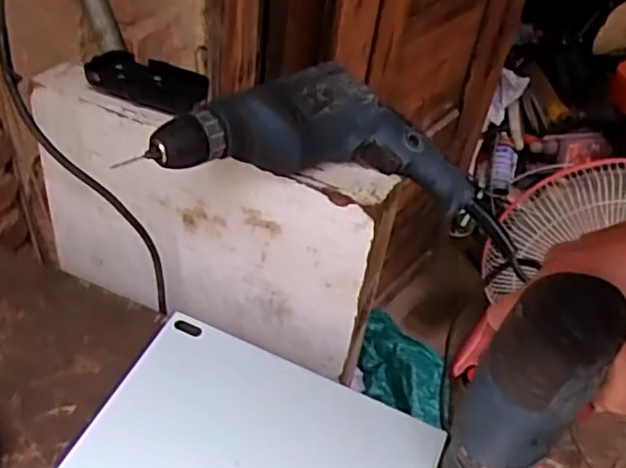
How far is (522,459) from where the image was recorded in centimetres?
34.4

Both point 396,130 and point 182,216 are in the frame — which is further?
point 182,216

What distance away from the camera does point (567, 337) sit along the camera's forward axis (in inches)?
11.32

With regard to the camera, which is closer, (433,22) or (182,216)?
(182,216)

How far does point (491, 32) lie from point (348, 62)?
0.508m

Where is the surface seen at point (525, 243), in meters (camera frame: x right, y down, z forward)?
(0.367, 0.017, 1.121)

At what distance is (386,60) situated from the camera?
97.6 cm

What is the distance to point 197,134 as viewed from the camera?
46.4 cm

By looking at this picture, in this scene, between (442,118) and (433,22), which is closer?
(433,22)

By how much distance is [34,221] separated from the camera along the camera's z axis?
0.955m

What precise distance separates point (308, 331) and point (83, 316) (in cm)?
21.4

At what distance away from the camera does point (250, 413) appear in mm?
492

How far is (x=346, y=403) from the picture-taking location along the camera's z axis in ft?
1.654

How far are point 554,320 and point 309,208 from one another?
28.3cm

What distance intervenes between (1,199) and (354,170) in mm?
560

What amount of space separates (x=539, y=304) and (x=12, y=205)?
80.1cm

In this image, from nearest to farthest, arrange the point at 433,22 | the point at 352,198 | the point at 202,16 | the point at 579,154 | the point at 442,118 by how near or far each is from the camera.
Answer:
the point at 352,198
the point at 202,16
the point at 433,22
the point at 442,118
the point at 579,154

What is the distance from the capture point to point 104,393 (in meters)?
0.500

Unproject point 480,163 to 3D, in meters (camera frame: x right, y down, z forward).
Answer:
(0.468, -0.197, 1.806)

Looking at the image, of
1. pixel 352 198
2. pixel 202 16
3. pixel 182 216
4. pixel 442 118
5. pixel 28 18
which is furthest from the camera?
pixel 442 118

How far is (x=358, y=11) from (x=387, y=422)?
55.5cm

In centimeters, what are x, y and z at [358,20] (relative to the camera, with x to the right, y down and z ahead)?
(6.0, -28.3, 85.8)

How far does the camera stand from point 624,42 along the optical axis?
203.8cm
